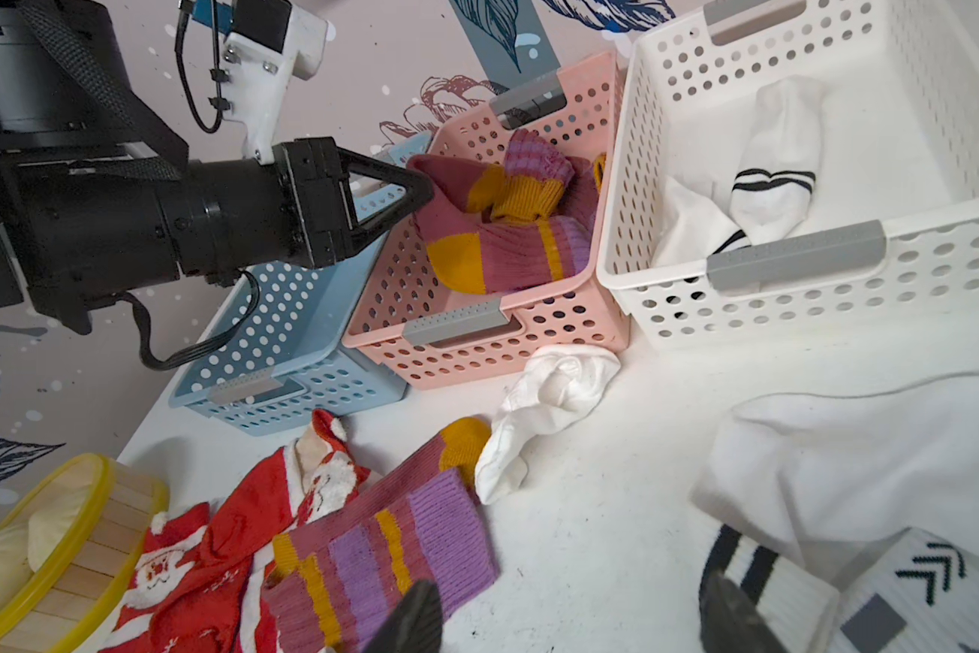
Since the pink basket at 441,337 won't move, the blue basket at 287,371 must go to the right in the image to meet it.
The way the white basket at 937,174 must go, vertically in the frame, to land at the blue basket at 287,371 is down.
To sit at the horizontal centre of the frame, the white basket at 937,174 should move left.
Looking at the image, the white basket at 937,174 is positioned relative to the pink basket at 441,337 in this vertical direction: up.
